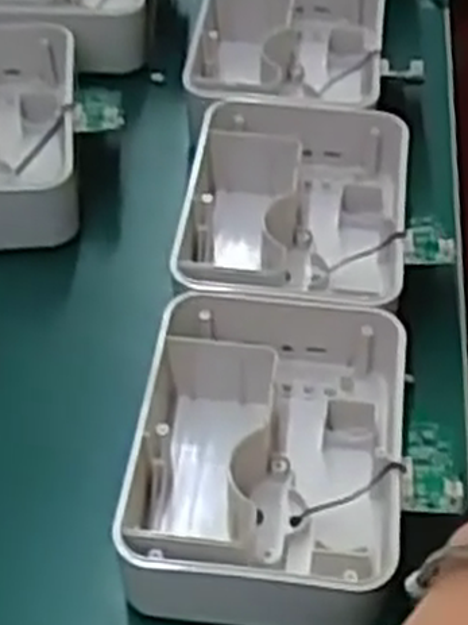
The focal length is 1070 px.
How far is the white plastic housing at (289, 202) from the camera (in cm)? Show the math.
Edges: (183, 202), (405, 202)
True size ≈ 10.6 cm
Size in the image = 405 − 183 = 222 px
Depth = focal length × true size / size in the image = 1070 × 10.6 / 222 = 51.1 cm
